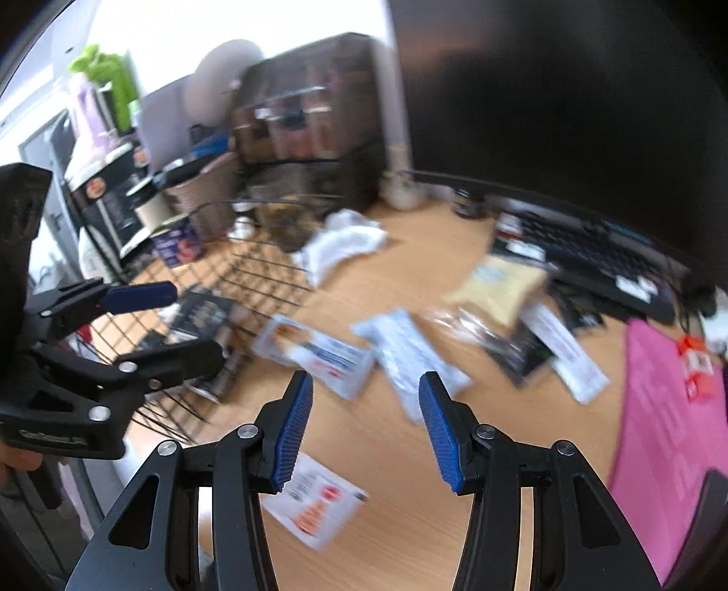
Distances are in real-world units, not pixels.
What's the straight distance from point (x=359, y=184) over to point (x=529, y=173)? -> About 0.278 m, straight-line.
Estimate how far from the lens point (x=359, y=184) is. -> Approximately 0.434 m.
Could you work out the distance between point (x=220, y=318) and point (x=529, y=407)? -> It comes to 0.287 m.
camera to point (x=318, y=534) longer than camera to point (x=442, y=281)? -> No.
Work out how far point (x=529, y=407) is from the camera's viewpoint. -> Depth: 0.205 m.
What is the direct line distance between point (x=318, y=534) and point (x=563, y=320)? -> It comes to 0.318 m.
